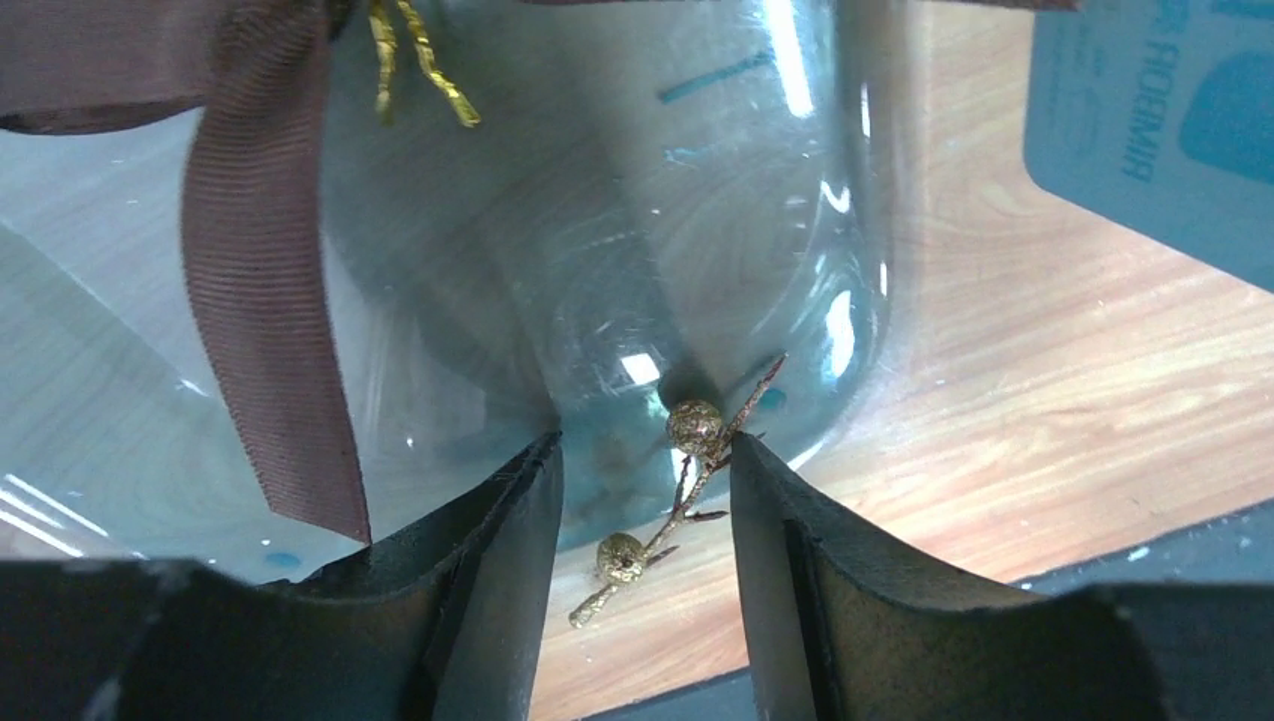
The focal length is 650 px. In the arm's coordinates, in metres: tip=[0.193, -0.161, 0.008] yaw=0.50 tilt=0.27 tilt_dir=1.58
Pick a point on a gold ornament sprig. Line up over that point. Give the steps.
Gold ornament sprig: at (700, 439)
Going straight down, the gripper lands at: (639, 427)
Gap right in the image: about 0.013 m
Gap up in the image: about 0.001 m
Image right, in the arm's axes = (cos(yaw), sin(yaw)) = (cos(0.50), sin(0.50)) = (0.878, 0.479)
Image up, in the arm's axes = (-sin(yaw), cos(yaw)) = (-0.479, 0.878)
Move = gap right * image right + gap up * image up = 0.013 * (0.878, 0.479) + 0.001 * (-0.479, 0.878) = (0.011, 0.007) m
Goal = tip + move = (0.193, -0.161) + (0.011, 0.007) = (0.204, -0.154) m
Distance to move = sqrt(0.011^2 + 0.007^2) = 0.013 m
Lined up before the move (within 0.02 m)? 0.013 < 0.02, so yes
